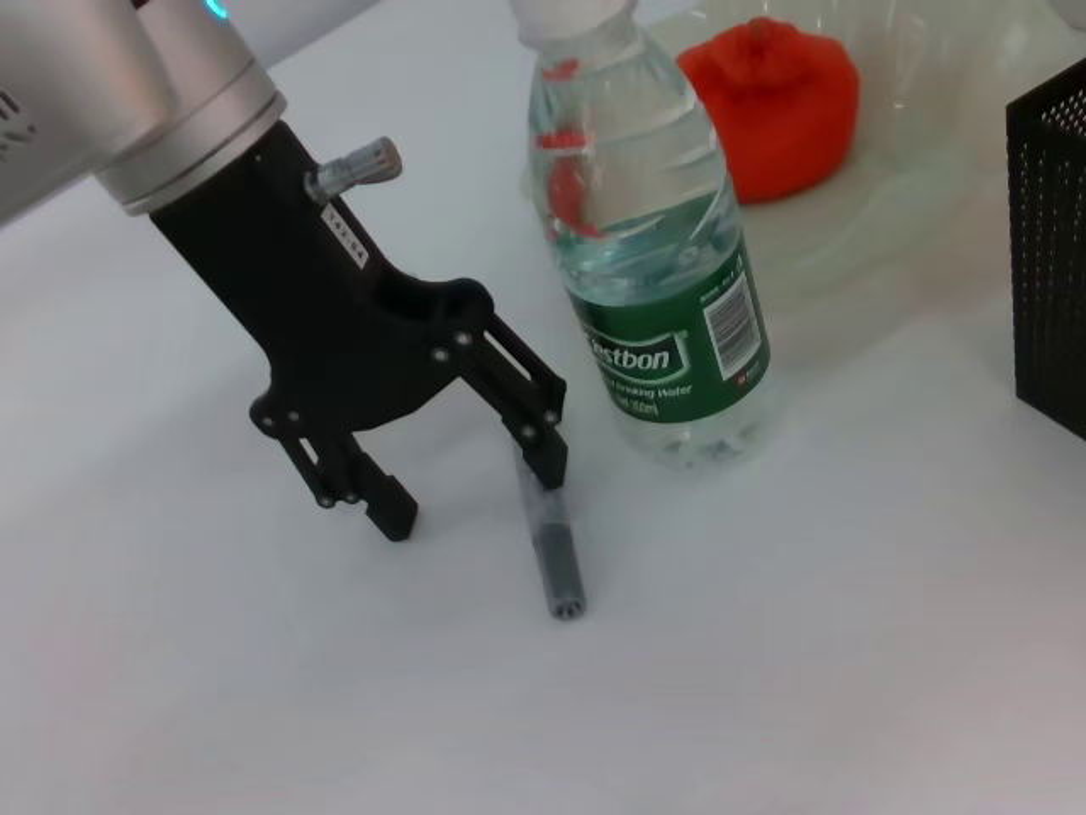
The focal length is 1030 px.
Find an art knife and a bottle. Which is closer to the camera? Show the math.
Art knife: at (552, 540), depth ≈ 34.1 cm
Bottle: at (654, 255), depth ≈ 28.8 cm
Compare the depths: 28.8 < 34.1
Closer: bottle
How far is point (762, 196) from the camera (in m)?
0.437
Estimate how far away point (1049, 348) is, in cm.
29.9
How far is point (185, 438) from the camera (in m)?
0.461
